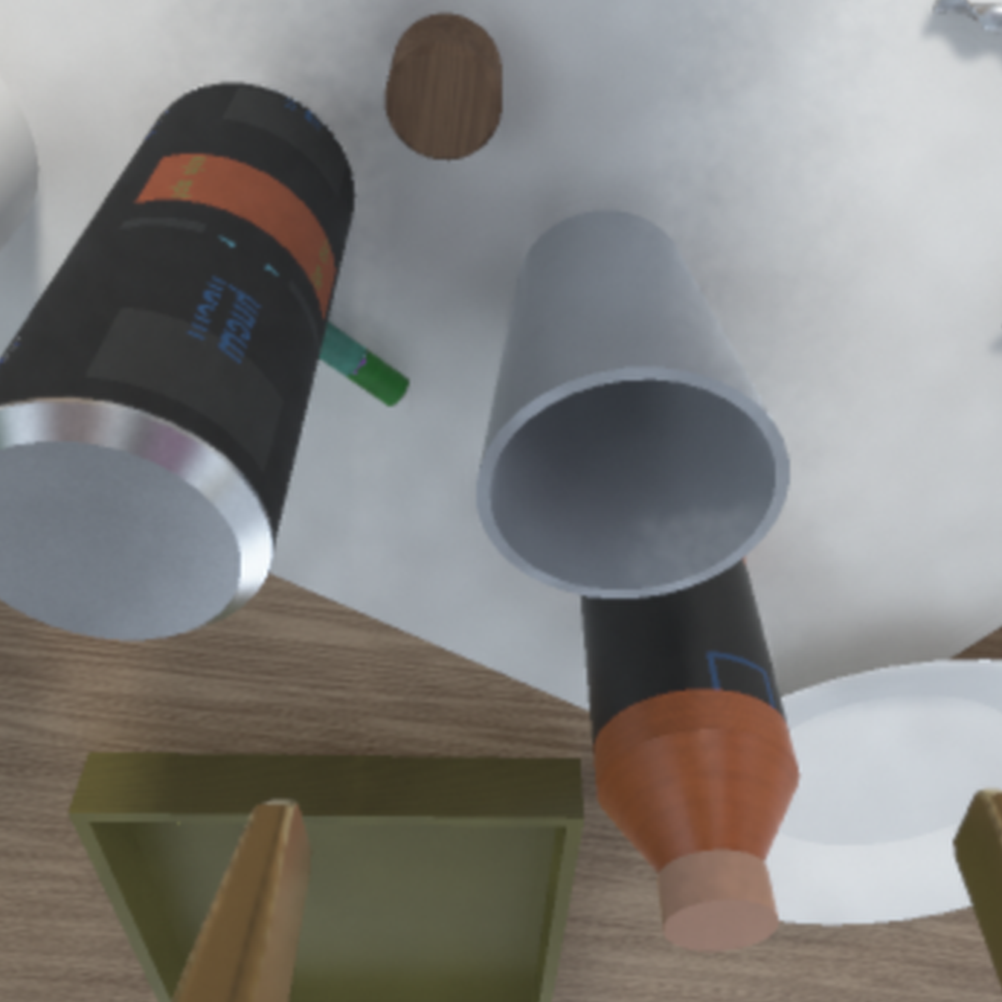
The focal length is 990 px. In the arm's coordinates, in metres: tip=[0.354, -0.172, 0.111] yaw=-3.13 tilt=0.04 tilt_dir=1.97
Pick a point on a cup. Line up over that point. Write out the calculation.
Cup: pixel (622, 448)
Spot straight below the gripper: (557, 139)
Error right in the image ~ 0.016 m
Error up in the image ~ -0.069 m
Image right, in the arm's axes = (cos(yaw), sin(yaw)) = (cos(-3.13), sin(-3.13)) = (-1.000, -0.012)
Image up, in the arm's axes = (-sin(yaw), cos(yaw)) = (0.012, -1.000)
Move = error right * image right + error up * image up = 0.016 * (-1.000, -0.012) + (-0.069) * (0.012, -1.000) = (-0.017, 0.069) m
New position = tip + move = (0.354, -0.172) + (-0.017, 0.069) = (0.337, -0.103) m
Length of the move = sqrt((-0.017)**2 + 0.069**2) = 0.071 m
Lined up to begin with (within 0.02 m)? 0.071 >= 0.02, so no
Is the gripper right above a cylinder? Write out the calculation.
Cylinder: pixel (445, 88)
Spot straight below the gripper: (557, 139)
Error right in the image ~ -0.026 m
Error up in the image ~ 0.022 m
Image right, in the arm's axes = (cos(yaw), sin(yaw)) = (cos(-3.13), sin(-3.13)) = (-1.000, -0.012)
Image up, in the arm's axes = (-sin(yaw), cos(yaw)) = (0.012, -1.000)
Move = error right * image right + error up * image up = -0.026 * (-1.000, -0.012) + 0.022 * (0.012, -1.000) = (0.026, -0.022) m
New position = tip + move = (0.354, -0.172) + (0.026, -0.022) = (0.380, -0.194) m
Length of the move = sqrt(0.026**2 + (-0.022)**2) = 0.034 m
Lined up (within 0.02 m)? 0.034 >= 0.02, so no
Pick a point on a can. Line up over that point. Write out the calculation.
Can: pixel (158, 379)
Spot straight below the gripper: (557, 139)
Error right in the image ~ -0.066 m
Error up in the image ~ 0.016 m (measured in the arm's xy plane; from this camera angle, the point appears below the landing spot)
Image right, in the arm's axes = (cos(yaw), sin(yaw)) = (cos(-3.13), sin(-3.13)) = (-1.000, -0.012)
Image up, in the arm's axes = (-sin(yaw), cos(yaw)) = (0.012, -1.000)
Move = error right * image right + error up * image up = -0.066 * (-1.000, -0.012) + 0.016 * (0.012, -1.000) = (0.066, -0.015) m
New position = tip + move = (0.354, -0.172) + (0.066, -0.015) = (0.420, -0.187) m
Length of the move = sqrt(0.066**2 + (-0.015)**2) = 0.068 m
Lined up to begin with (within 0.02 m)? 0.068 >= 0.02, so no
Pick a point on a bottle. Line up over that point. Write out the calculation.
Bottle: pixel (692, 750)
Spot straight below the gripper: (557, 139)
Error right in the image ~ 0.032 m
Error up in the image ~ -0.130 m
Image right, in the arm's axes = (cos(yaw), sin(yaw)) = (cos(-3.13), sin(-3.13)) = (-1.000, -0.012)
Image up, in the arm's axes = (-sin(yaw), cos(yaw)) = (0.012, -1.000)
Move = error right * image right + error up * image up = 0.032 * (-1.000, -0.012) + (-0.130) * (0.012, -1.000) = (-0.034, 0.130) m
New position = tip + move = (0.354, -0.172) + (-0.034, 0.130) = (0.320, -0.042) m
Length of the move = sqrt((-0.034)**2 + 0.130**2) = 0.134 m
Lined up to begin with (within 0.02 m)? 0.134 >= 0.02, so no
